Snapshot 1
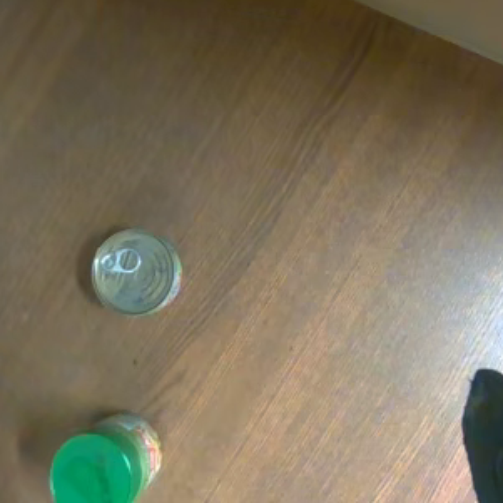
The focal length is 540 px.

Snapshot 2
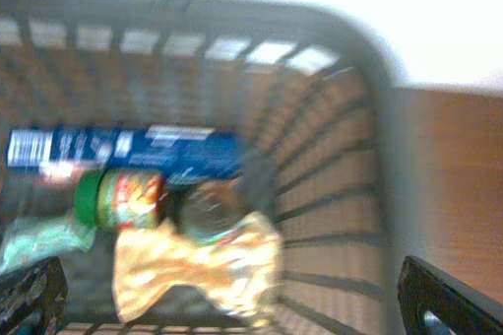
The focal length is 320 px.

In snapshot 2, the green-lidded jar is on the left.
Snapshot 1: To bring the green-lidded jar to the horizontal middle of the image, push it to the right.
